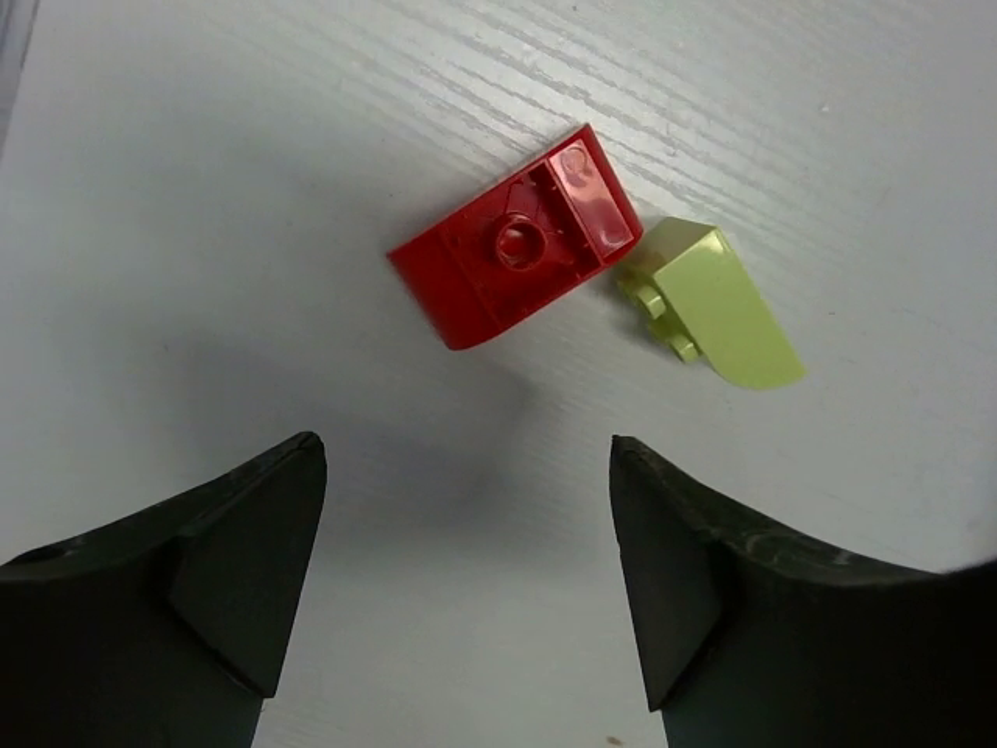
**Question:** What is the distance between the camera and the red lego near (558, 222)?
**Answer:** 15 cm

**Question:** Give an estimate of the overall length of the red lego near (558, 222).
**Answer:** 6 cm

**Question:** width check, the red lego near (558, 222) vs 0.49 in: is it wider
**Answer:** yep

